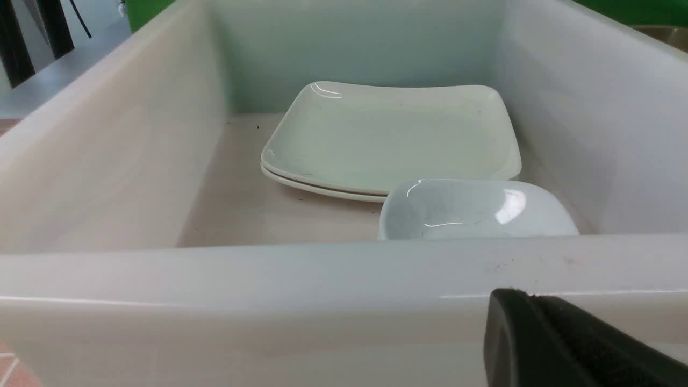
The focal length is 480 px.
Q: Find the distance between the spot at (86, 273) and the camera. Give it in inches. Digits only.
A: 6.2
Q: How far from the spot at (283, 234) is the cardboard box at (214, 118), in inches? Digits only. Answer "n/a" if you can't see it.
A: n/a
Q: I want to know how far the spot at (364, 45) is from the camera. Give it in inches. Digits only.
A: 23.1
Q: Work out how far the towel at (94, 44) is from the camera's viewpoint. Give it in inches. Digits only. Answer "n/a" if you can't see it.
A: n/a
Q: Is there a white tub in view?
A: yes
